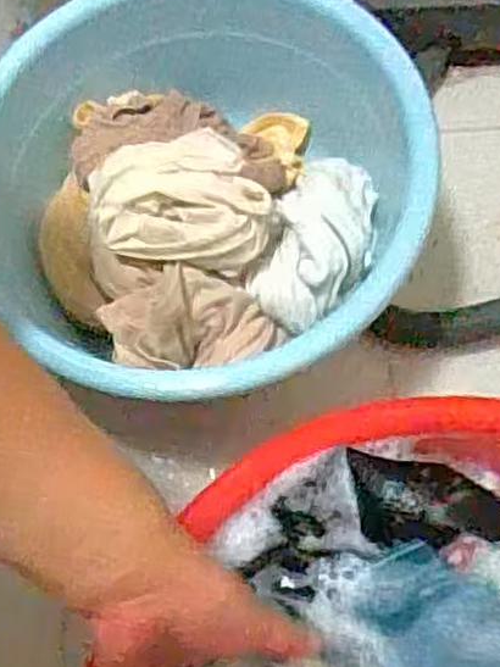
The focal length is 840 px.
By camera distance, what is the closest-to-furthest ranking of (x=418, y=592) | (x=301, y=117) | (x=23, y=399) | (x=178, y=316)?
(x=23, y=399), (x=418, y=592), (x=178, y=316), (x=301, y=117)

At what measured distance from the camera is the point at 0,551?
0.378m

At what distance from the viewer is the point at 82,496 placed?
37.9cm

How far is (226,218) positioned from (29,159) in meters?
0.213

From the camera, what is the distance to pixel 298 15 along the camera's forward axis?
28.25 inches

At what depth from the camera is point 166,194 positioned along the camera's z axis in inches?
24.85

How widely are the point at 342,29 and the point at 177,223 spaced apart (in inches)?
8.88

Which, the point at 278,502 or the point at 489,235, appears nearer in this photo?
the point at 278,502

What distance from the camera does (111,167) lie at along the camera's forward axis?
643 mm

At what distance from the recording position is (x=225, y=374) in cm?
58.4

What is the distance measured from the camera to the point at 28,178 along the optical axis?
2.436 ft

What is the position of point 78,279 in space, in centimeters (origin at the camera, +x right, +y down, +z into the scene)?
(-14.9, -4.7, 72.3)

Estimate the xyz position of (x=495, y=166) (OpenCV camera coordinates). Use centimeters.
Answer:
(24.9, -16.9, 86.5)

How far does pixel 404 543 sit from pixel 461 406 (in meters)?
0.106

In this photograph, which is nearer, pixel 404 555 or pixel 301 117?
pixel 404 555

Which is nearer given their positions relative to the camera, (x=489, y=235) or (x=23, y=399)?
(x=23, y=399)

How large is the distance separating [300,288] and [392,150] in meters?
0.176

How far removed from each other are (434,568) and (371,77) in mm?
412

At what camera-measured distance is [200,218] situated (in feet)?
2.097

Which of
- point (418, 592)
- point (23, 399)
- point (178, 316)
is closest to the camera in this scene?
point (23, 399)

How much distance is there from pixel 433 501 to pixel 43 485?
280 millimetres

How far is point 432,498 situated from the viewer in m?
0.553

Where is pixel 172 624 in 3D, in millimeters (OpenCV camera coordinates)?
(-38, 143, 407)
